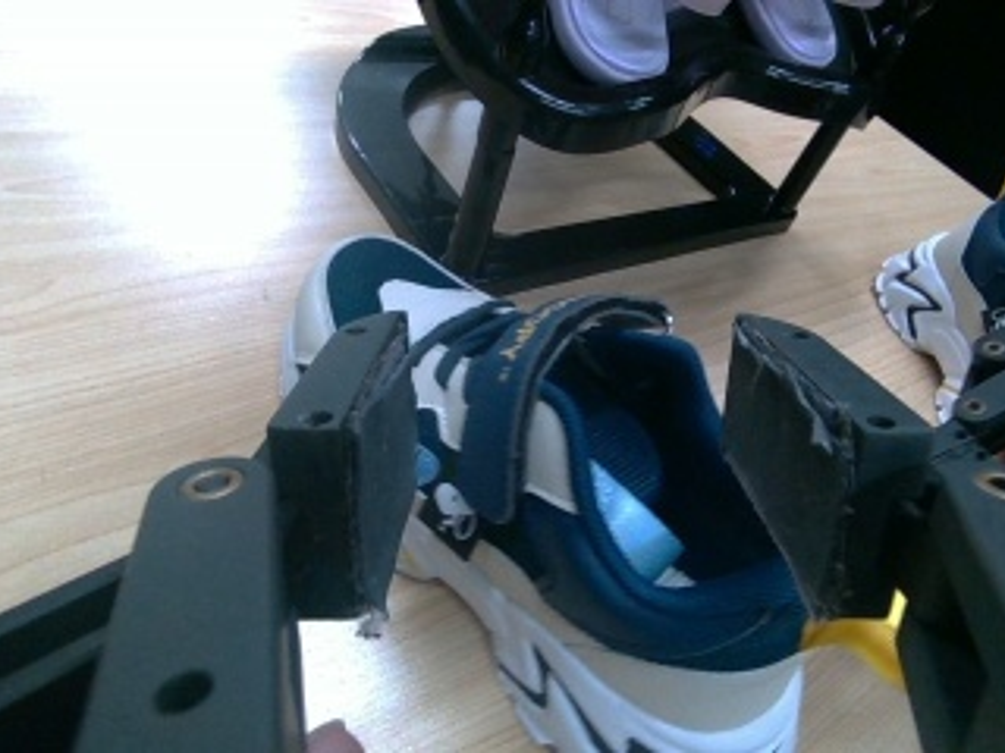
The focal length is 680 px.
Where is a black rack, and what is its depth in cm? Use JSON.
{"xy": [478, 51], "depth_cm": 24.3}
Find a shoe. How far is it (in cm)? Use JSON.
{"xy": [956, 290], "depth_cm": 37.4}
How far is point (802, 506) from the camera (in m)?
0.090
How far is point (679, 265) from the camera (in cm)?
38.9
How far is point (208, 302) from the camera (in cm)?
27.4
